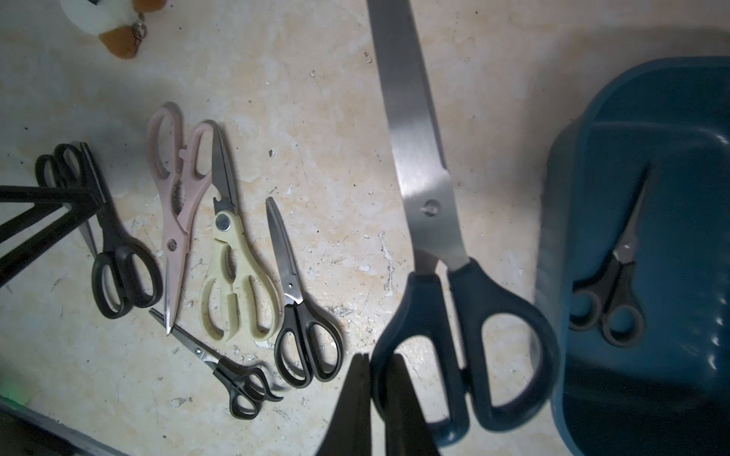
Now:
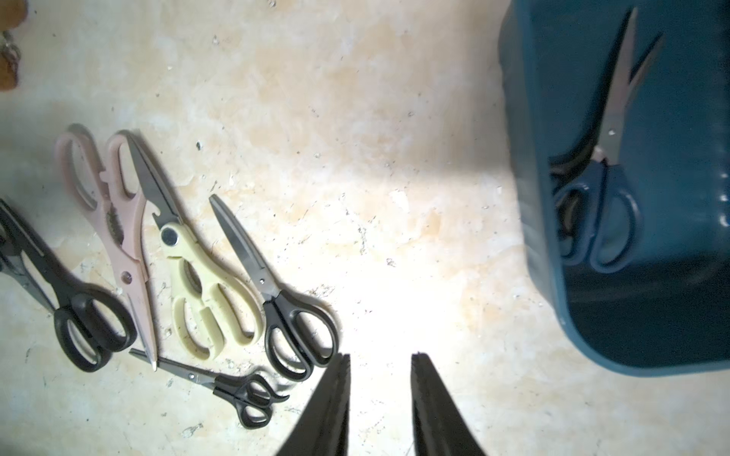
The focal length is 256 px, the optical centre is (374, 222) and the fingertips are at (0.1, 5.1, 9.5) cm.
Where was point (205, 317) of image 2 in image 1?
[230, 302]
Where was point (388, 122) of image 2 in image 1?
[439, 185]
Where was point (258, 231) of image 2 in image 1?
[299, 240]
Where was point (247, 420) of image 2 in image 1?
[236, 409]
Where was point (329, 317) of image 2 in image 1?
[340, 336]
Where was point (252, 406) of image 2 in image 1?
[245, 396]
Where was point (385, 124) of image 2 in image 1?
[436, 185]
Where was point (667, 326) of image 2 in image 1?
[650, 445]
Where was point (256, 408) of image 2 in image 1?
[248, 400]
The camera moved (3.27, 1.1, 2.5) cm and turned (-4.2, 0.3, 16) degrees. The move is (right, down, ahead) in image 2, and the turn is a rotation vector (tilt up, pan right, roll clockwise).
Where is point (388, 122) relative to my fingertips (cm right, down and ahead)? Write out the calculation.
In image 1: (439, 185)
Lens distortion: small
With the camera's turn undone = (439, 185) rotated by (4.2, -0.3, -16) degrees = (423, 149)
Parallax in x = 423 - 388 = 35 px
Pixels from centre = 423 - 374 = 49 px
Depth = (focal length × move right - pixels from centre × move ahead) / parallax = (256 × 3.27 - 49 × 2.5) / 35 = (837.12 - 122.5) / 35 = 714.62 / 35 = 20.4 cm
Right of the camera ≈ 1.1 cm
Down from the camera ≈ -7.4 cm
Offset = (right, down, depth) - fingertips = (1.1, -7.4, 20.4) - (0.1, 5.1, 9.5) = (1.0, -12.5, 10.9) cm
Would closing now pinch that exact spot? no
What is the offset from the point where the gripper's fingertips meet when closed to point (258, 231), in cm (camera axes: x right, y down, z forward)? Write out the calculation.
In image 1: (299, 240)
Lens distortion: small
With the camera's turn undone = (299, 240) rotated by (4.2, -0.3, -16) degrees = (303, 242)
Parallax in x = 303 - 258 = 45 px
Pixels from centre = 303 - 374 = -71 px
Depth = (focal length × move right - pixels from centre × move ahead) / parallax = (256 × 3.27 - (-71) × 2.5) / 45 = (837.12 - (-177.5)) / 45 = 1014.62 / 45 = 22.5 cm
Right of the camera = (x - centre x) × depth / focal length = (258 - 374) × 22.5 / 256 = -10.2 cm
Down from the camera = (y - centre y) × depth / focal length = (231 - 222) × 22.5 / 256 = 0.8 cm
Offset = (right, down, depth) - fingertips = (-10.2, 0.8, 22.5) - (0.1, 5.1, 9.5) = (-10.3, -4.3, 13.0) cm
Would closing now pinch that exact spot? no
